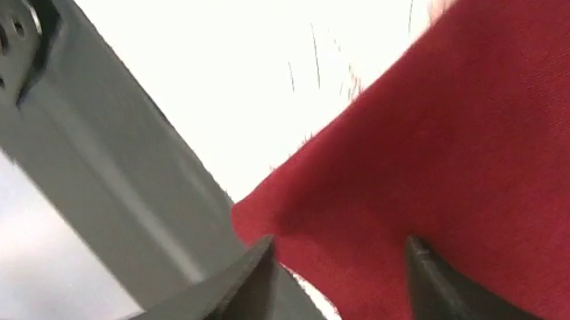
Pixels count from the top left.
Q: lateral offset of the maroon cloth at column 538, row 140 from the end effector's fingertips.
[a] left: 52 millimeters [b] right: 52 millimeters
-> [b] right: 52 millimeters
